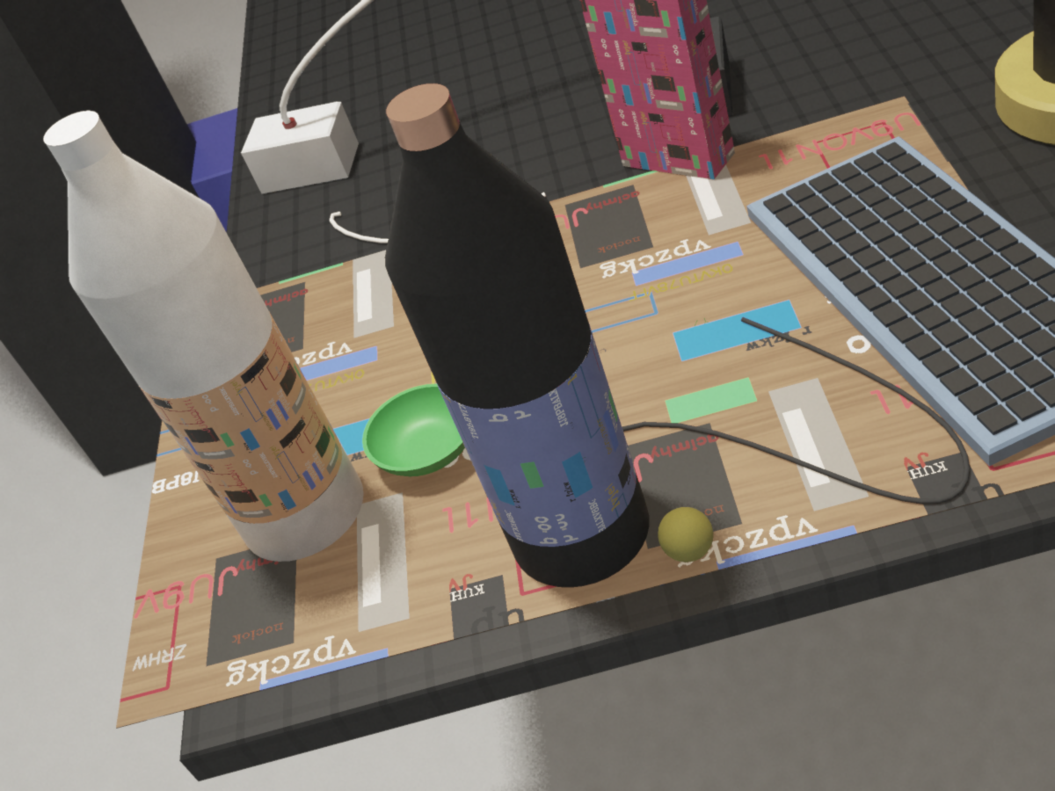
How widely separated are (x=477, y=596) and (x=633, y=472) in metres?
0.12

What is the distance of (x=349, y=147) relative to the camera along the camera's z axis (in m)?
1.16

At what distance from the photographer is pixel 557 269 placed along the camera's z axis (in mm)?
613

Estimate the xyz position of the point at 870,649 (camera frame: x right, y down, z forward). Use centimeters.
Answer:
(44.3, 32.7, 161.4)

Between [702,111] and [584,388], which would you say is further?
[702,111]

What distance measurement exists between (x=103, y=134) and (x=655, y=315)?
1.336ft

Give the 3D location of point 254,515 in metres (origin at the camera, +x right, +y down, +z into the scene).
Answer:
(-0.173, 0.076, 0.792)

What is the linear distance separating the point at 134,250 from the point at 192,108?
108.14 inches

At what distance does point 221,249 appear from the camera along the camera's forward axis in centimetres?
69.5

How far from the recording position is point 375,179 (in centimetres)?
113.3

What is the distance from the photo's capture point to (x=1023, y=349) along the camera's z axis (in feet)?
2.49

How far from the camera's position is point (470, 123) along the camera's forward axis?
1.16 metres

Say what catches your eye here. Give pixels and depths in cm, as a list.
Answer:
- keyboard [931, 288]: 81.8 cm

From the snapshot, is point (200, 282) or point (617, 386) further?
point (617, 386)

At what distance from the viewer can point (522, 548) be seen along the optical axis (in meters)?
0.73

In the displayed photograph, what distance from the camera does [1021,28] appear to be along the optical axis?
102.9cm

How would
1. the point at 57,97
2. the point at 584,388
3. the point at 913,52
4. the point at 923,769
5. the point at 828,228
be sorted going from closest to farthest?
the point at 584,388
the point at 828,228
the point at 913,52
the point at 923,769
the point at 57,97

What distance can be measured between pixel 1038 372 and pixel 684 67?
1.145ft
